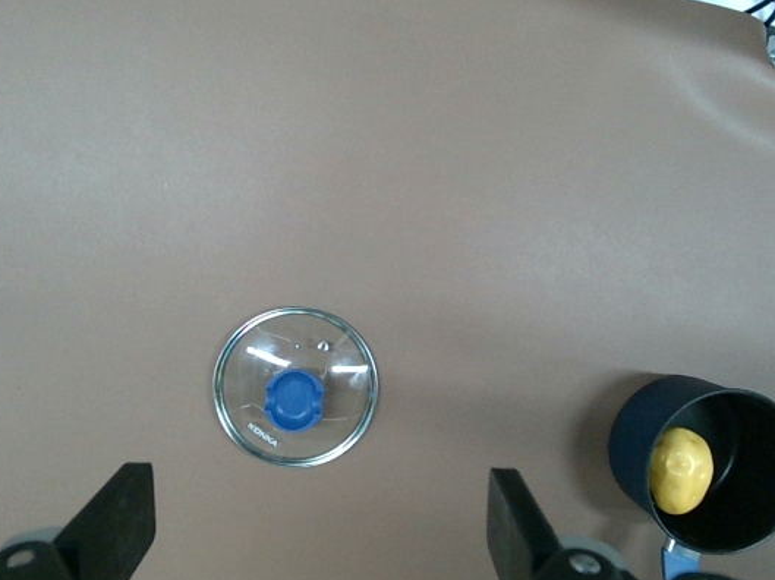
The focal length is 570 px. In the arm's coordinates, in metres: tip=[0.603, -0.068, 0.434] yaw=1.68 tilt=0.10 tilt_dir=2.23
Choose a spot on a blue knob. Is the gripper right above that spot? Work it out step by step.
Blue knob: at (296, 393)
Going straight down, the gripper lands at: (313, 331)
Error right in the picture ≈ -0.017 m
Error up in the picture ≈ -0.054 m
Picture right, in the arm's axes = (cos(yaw), sin(yaw)) = (cos(1.68), sin(1.68)) = (-0.109, 0.994)
Picture up, in the arm's axes = (-sin(yaw), cos(yaw)) = (-0.994, -0.109)
Move = error right · picture right + error up · picture up = -0.017 · (-0.109, 0.994) + (-0.054) · (-0.994, -0.109) = (0.056, -0.011) m
Goal = tip + move = (0.603, -0.068) + (0.056, -0.011) = (0.659, -0.079) m
Distance to move = √(0.056² + (-0.011)²) = 0.057 m
Lined up (within 0.02 m)? 0.057 ≥ 0.02, so no
